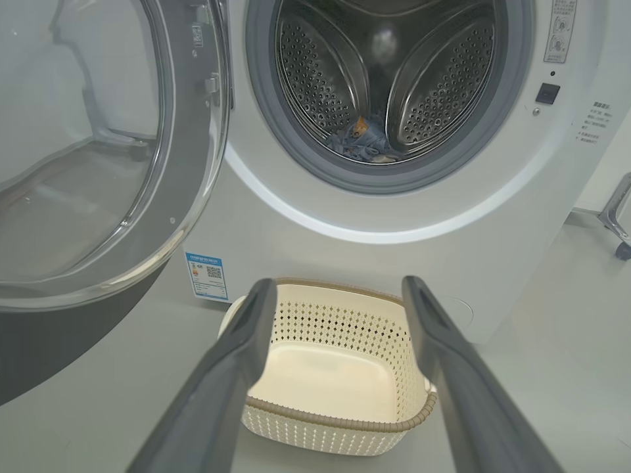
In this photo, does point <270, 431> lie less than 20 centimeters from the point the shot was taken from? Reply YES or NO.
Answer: NO
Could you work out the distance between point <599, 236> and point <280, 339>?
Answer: 97.3 centimeters
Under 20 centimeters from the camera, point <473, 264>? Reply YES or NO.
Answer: NO
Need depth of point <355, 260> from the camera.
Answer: 48.4 centimeters
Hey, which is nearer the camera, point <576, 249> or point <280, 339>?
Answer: Point <280, 339>
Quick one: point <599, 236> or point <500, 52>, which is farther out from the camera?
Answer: Point <599, 236>
